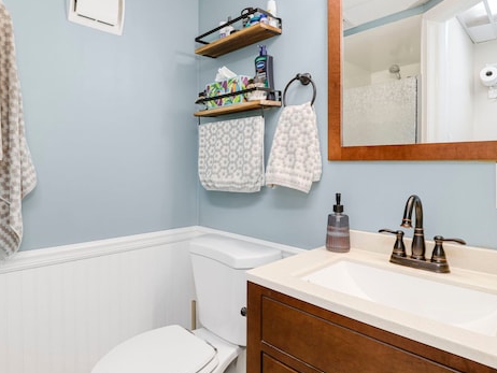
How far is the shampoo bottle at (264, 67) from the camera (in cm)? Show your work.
Edge pixels: (263, 45), (264, 87)
Physical span: about 19.6 cm
Apparent span = sqrt((264 - 263)^2 + (87 - 45)^2) = 42 px
Focal length: about 320 px
Depth = focal length * physical span / apparent span = 320 * 19.6 / 42 = 149.3 cm
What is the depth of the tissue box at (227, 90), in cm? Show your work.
Edge pixels: (204, 90), (251, 80)
Physical span: about 24.0 cm
Apparent span = sqrt((251 - 204)^2 + (90 - 80)^2) = 48 px
Depth = focal length * physical span / apparent span = 320 * 24.0 / 48 = 160.0 cm
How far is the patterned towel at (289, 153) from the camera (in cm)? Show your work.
Edge pixels: (307, 102), (290, 188)
Physical span: about 37.9 cm
Apparent span = sqrt((307 - 290)^2 + (188 - 102)^2) = 88 px
Depth = focal length * physical span / apparent span = 320 * 37.9 / 88 = 137.8 cm
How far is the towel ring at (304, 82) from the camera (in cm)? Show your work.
Edge pixels: (282, 92), (316, 92)
Physical span: about 15.1 cm
Apparent span = 316 - 282 = 34 px
Depth = focal length * physical span / apparent span = 320 * 15.1 / 34 = 142.1 cm
